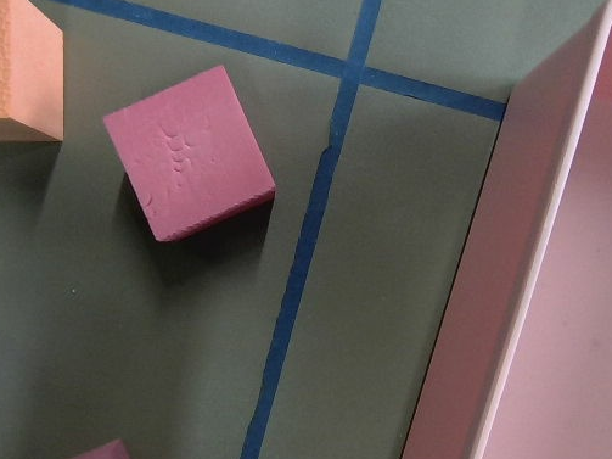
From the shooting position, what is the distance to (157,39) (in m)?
0.29

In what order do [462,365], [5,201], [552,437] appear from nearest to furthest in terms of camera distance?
[462,365] < [5,201] < [552,437]

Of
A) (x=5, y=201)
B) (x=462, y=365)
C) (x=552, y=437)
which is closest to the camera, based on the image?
(x=462, y=365)

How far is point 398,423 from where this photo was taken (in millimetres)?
307

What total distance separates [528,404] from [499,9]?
0.21m

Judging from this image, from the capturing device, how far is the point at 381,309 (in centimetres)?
30.5

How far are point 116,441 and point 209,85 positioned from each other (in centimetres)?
19.2

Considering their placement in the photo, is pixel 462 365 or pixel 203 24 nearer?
pixel 462 365

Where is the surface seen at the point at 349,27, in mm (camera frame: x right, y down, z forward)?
(23, -106, 301)

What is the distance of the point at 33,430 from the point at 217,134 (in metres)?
0.19

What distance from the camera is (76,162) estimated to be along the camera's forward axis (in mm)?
291

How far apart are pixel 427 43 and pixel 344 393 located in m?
0.19

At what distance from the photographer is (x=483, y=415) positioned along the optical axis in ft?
0.70

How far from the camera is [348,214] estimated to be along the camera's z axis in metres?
0.30

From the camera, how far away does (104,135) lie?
0.29m

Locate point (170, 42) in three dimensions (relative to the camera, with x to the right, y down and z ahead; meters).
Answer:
(-0.071, -0.098, 0.294)

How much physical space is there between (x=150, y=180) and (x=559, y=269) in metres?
0.22

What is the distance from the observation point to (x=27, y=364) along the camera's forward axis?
0.29 m

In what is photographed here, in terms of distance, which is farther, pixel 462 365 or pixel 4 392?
pixel 4 392

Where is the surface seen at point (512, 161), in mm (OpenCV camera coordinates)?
(97, -32, 270)

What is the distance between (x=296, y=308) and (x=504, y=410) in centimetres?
12.7

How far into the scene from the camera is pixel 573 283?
311 millimetres

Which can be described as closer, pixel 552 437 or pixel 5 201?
pixel 5 201
